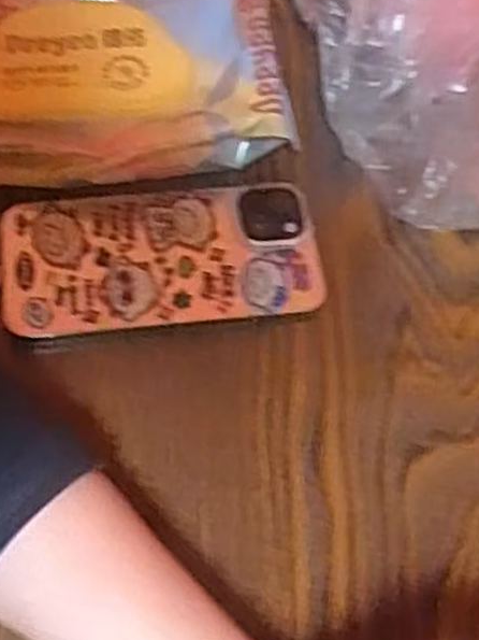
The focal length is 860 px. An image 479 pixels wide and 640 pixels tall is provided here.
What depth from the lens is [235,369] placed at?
0.395 meters

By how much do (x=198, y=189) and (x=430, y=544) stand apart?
0.197 meters

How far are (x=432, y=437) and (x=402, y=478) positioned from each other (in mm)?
25

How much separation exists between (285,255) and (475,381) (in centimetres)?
10.5

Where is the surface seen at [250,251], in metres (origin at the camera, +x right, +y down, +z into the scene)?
(0.005, -0.033, 0.417)

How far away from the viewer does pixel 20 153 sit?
1.308 ft

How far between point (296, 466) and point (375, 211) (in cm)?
14.3

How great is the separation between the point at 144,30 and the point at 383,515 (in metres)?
0.266

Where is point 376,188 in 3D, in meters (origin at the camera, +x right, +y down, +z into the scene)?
(0.069, -0.066, 0.443)

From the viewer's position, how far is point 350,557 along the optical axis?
1.182 feet

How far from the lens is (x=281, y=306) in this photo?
40.3cm

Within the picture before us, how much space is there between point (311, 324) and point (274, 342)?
0.80 inches

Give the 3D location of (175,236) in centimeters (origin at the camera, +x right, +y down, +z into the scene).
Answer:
(-3.1, -4.0, 41.4)

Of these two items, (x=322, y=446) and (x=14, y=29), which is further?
(x=14, y=29)

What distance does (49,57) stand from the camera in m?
0.424

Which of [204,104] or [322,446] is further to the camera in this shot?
[204,104]

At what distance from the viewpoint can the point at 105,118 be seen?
1.356 feet

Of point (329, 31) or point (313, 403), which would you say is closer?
point (313, 403)

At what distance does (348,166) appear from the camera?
0.457m

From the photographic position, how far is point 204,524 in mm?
361

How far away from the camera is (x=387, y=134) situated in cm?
45.4
